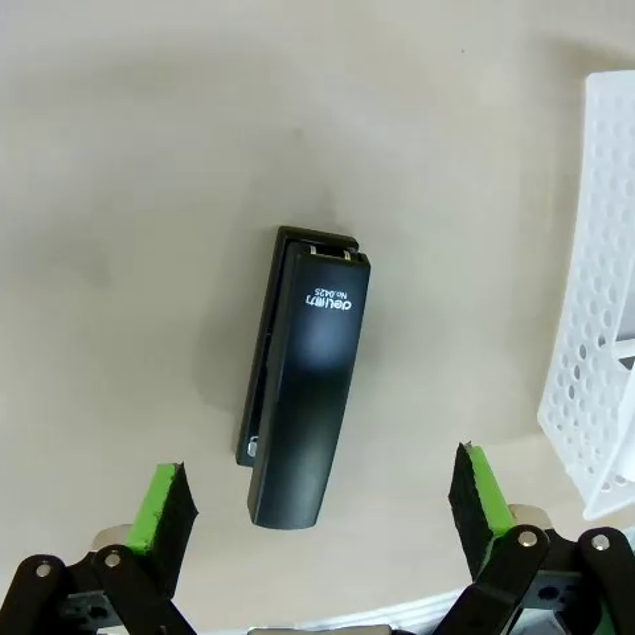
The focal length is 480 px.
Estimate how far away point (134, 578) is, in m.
0.086
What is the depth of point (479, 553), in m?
0.105
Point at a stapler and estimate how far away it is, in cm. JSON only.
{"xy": [306, 398], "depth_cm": 17.4}
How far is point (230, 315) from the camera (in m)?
0.203
